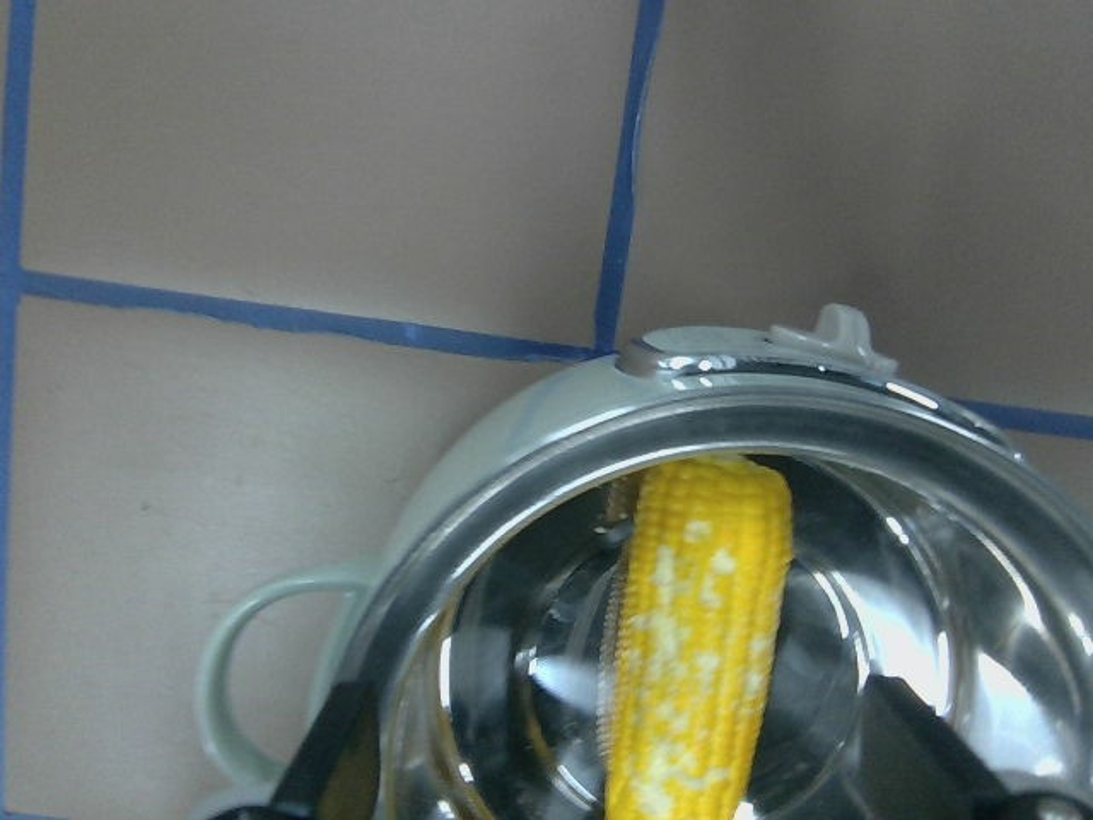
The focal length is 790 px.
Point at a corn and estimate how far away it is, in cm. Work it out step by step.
Location: (707, 554)
Edge pixels: (618, 631), (772, 650)
Span in pixels = √((772 − 618)² + (650 − 631)²) = 155 px
Actual span ≈ 5.0 cm
Distance from the camera = focal length × actual span / span in pixels = 790 × 5.0 / 155 = 25.5 cm
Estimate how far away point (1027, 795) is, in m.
0.11
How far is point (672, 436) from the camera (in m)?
0.20
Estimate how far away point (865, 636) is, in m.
0.30
